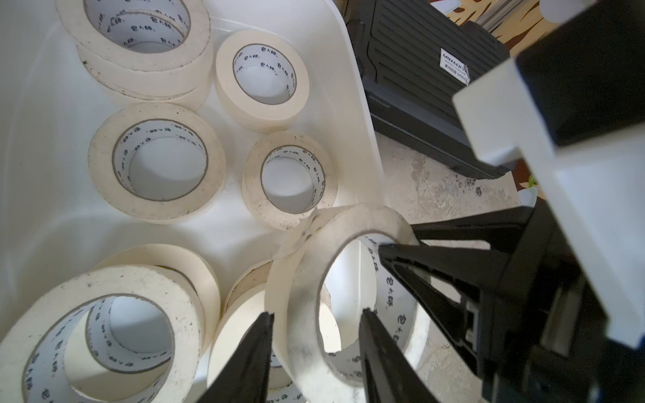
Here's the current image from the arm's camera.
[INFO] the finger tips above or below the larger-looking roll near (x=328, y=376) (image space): above
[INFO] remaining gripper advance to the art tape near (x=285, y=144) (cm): 21
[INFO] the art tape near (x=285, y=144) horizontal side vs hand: left
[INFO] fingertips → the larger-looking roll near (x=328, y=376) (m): 0.04
